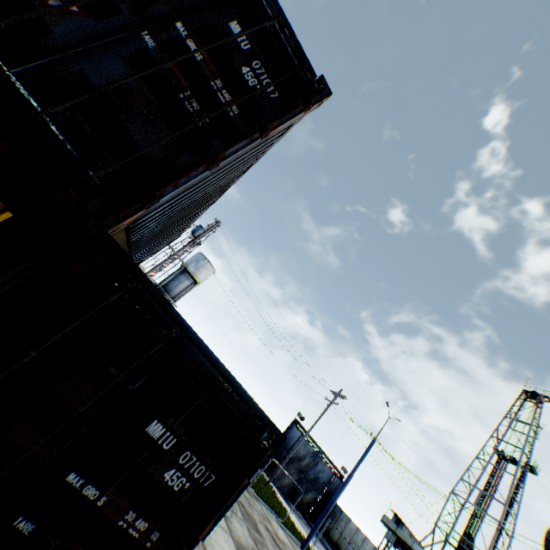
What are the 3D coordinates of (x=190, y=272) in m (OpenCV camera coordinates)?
(-12.23, -0.31, 39.72)

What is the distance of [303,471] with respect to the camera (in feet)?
103

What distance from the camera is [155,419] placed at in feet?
7.47

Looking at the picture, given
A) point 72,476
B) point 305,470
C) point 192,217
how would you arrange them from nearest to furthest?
point 72,476 < point 192,217 < point 305,470

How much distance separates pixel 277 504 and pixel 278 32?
24440 millimetres

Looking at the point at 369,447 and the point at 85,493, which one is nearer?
the point at 85,493

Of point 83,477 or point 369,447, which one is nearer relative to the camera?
point 83,477

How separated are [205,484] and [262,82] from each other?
4.03 metres

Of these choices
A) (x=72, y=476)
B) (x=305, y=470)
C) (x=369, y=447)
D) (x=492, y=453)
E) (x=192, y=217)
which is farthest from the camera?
(x=492, y=453)

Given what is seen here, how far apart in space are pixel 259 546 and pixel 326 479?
27.2 meters

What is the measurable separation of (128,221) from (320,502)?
40.9 meters

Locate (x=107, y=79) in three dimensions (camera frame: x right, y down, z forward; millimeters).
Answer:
(-1415, -1655, 2328)

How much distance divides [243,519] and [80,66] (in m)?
14.8

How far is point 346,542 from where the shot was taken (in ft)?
96.7

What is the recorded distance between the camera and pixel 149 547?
224 cm

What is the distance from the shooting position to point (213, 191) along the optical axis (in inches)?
206

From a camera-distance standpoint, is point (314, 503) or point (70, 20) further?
point (314, 503)

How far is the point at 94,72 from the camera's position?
2283 millimetres

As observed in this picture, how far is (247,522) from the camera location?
11.5 meters

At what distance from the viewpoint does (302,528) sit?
72.4 feet

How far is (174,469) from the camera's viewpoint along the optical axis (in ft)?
7.66

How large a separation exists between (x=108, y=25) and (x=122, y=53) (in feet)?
0.75

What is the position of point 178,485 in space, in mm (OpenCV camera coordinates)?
(-825, 1794, 2348)
